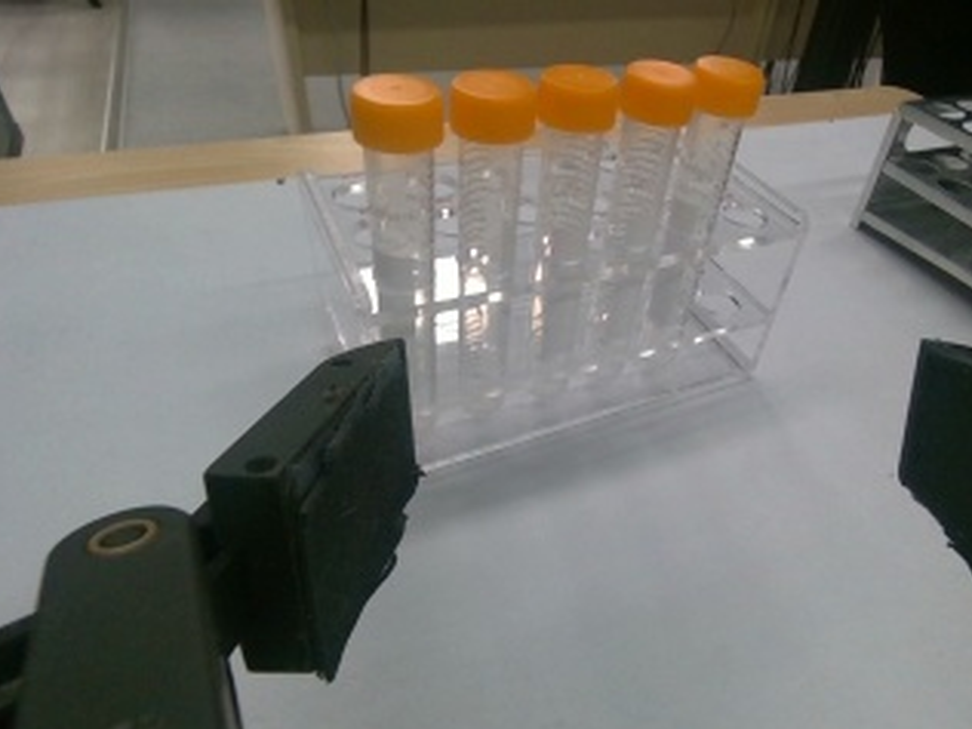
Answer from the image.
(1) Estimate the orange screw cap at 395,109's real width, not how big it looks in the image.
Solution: Approximately 1.9 cm.
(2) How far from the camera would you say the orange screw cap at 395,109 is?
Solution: Approximately 14.4 cm.
